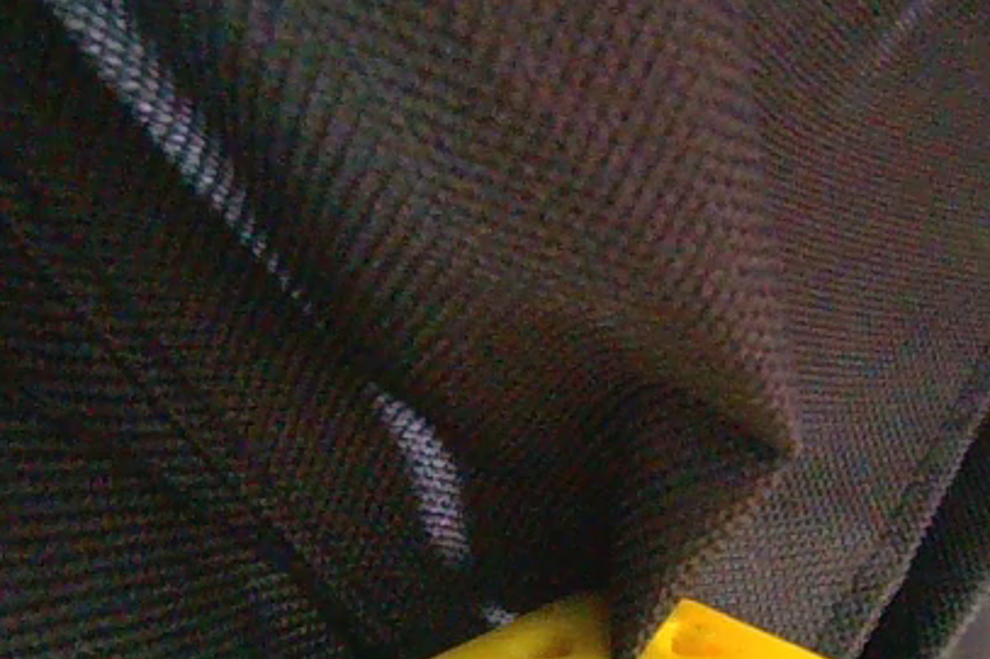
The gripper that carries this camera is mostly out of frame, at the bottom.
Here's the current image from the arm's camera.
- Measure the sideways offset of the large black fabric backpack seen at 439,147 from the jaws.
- Best guess: 1.3 centimetres to the left.
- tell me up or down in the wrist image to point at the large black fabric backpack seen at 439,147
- Move the hand up.
